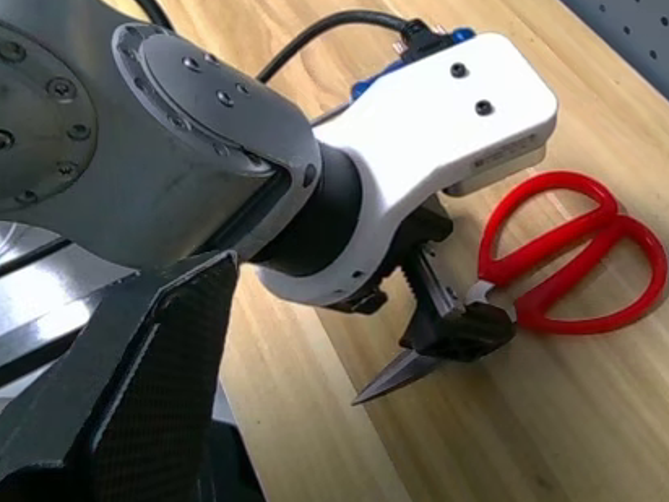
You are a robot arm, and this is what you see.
Relative to the camera, the spot at (538, 231) sits at a depth of 32 cm.
Relative to the camera, the spot at (582, 366) sits at a depth of 29 cm.
Relative to the camera, the spot at (612, 449) sits at a depth of 27 cm.
